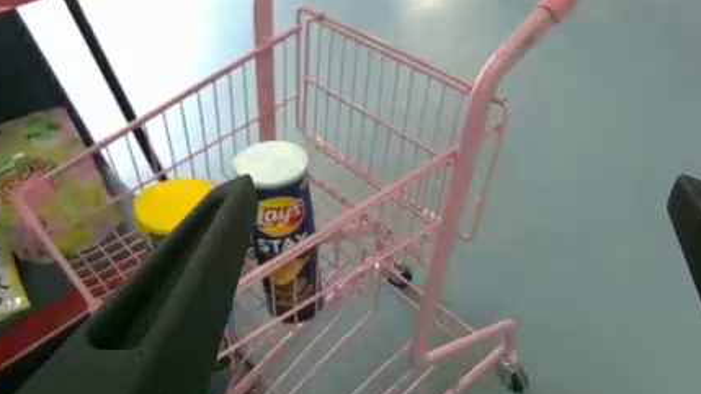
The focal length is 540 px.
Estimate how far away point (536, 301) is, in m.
1.250
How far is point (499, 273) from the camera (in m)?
1.300
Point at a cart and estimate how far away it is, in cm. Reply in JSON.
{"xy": [345, 376], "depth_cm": 110.1}
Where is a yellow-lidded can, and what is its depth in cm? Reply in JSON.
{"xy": [164, 205], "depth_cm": 44.7}
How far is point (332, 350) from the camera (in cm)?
112.3
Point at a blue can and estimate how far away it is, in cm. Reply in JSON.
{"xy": [273, 161], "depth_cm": 49.7}
